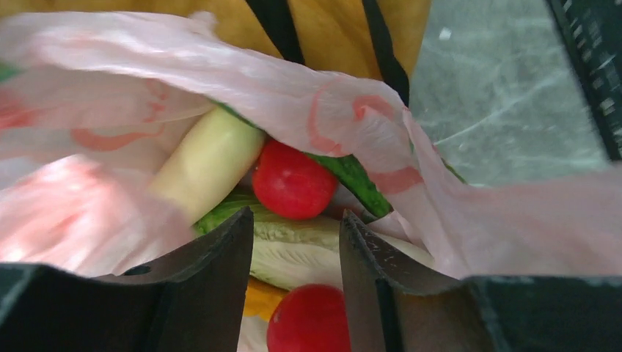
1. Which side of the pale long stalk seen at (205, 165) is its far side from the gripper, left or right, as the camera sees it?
left
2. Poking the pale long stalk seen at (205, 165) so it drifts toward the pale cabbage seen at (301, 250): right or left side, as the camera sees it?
left
